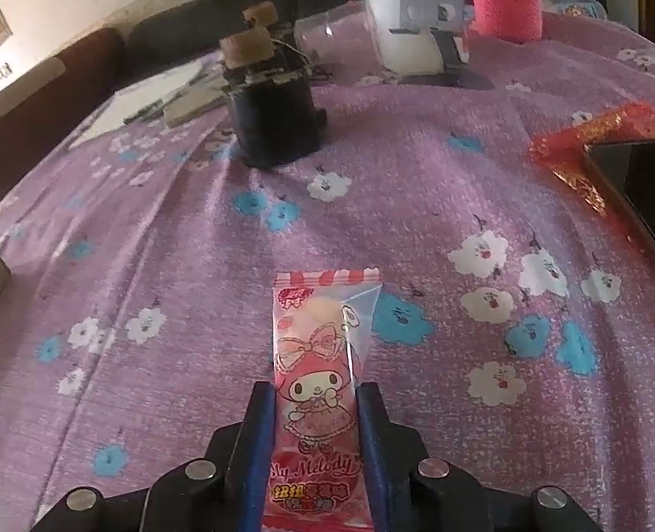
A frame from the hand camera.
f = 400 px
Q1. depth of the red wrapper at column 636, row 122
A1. around 18.8 cm

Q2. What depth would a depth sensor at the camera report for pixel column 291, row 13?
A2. around 120.3 cm

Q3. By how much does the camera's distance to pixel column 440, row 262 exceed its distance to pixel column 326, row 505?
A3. around 6.7 cm

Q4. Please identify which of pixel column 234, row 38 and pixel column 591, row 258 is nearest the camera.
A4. pixel column 591, row 258

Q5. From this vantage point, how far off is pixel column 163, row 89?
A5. around 52.8 cm

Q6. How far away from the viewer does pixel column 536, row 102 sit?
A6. around 23.1 cm

